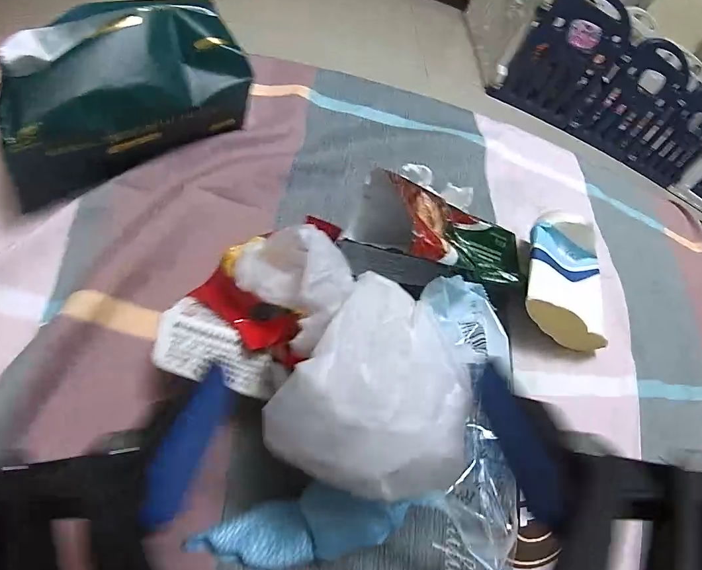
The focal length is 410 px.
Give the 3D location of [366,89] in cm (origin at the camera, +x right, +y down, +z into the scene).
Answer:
(1.3, -16.4, 31.4)

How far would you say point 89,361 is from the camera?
0.161 meters

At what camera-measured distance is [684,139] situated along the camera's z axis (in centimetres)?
125.6

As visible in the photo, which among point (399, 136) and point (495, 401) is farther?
point (399, 136)

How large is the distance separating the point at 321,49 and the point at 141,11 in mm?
1185

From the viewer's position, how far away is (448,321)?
0.171 metres

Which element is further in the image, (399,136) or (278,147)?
(399,136)

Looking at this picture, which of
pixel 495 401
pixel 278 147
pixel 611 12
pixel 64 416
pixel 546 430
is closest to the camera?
pixel 546 430

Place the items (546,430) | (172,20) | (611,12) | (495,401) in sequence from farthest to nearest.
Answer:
(611,12) → (172,20) → (495,401) → (546,430)

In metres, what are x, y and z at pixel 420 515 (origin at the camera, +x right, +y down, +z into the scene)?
(0.034, 0.114, 0.176)

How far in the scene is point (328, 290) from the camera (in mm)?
134

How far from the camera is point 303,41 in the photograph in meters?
1.170

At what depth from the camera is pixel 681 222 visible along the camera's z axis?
410mm

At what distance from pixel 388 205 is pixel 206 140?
13.1 centimetres

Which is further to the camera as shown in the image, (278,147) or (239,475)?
(278,147)

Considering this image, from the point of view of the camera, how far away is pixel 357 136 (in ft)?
0.919

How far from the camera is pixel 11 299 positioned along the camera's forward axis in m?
0.157

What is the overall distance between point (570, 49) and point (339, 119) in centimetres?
128.9

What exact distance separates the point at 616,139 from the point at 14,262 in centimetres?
185.3

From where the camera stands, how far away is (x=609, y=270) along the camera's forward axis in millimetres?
302

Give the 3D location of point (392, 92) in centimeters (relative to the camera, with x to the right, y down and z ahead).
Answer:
(3.6, -16.5, 32.2)

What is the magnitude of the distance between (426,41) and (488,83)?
1.081ft

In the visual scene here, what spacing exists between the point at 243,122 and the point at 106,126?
9.5 centimetres
